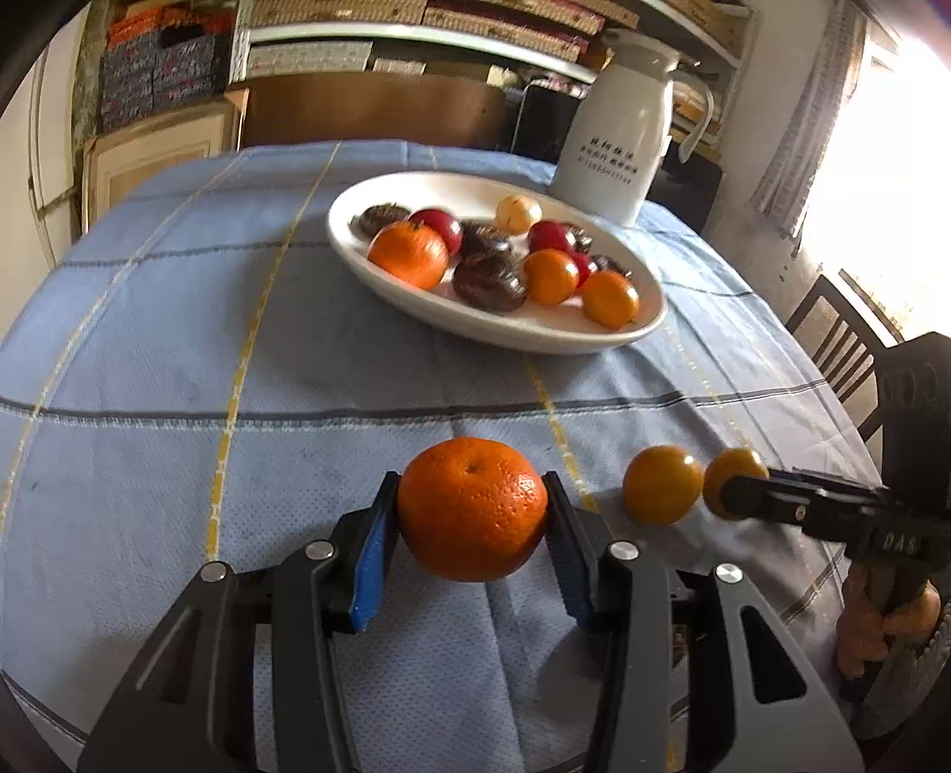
To pick up the orange near (470, 500), how wide is it across? -> 0.043 m
The orange near (470, 500) is how far from the white thermos jug near (616, 143)? -> 0.486 m
